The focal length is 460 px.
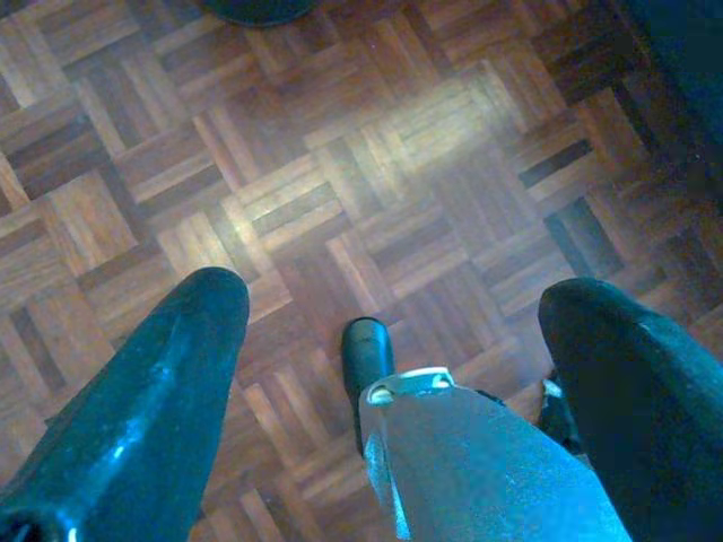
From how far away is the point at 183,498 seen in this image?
0.07 m

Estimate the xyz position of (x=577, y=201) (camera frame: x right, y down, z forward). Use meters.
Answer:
(0.329, -0.102, 0.676)

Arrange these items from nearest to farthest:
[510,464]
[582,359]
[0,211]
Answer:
[582,359], [510,464], [0,211]

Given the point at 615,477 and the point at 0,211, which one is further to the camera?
the point at 0,211

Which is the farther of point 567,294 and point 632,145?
point 632,145

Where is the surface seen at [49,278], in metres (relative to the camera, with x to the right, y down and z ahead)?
(-0.442, 0.013, 0.640)

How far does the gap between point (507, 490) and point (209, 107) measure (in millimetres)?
660

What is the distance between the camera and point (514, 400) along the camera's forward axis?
0.66m

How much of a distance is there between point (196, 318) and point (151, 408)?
19 millimetres

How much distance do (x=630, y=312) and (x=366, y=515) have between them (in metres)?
0.66

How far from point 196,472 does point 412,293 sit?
23.50 inches

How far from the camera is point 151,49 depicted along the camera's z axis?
660 millimetres

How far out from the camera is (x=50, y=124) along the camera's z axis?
0.65m

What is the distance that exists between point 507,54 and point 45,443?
2.509 ft

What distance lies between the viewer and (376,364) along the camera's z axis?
0.61 m

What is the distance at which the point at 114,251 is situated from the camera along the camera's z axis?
64.6cm

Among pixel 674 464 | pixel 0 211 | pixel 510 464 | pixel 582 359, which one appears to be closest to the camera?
pixel 674 464

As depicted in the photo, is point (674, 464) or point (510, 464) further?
point (510, 464)

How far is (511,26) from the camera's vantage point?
0.69 m

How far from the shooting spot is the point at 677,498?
62 mm

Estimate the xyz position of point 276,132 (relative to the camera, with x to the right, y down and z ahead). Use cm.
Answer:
(-12.2, -20.0, 66.0)

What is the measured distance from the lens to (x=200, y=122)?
65.8 centimetres

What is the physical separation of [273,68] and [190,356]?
2.223ft
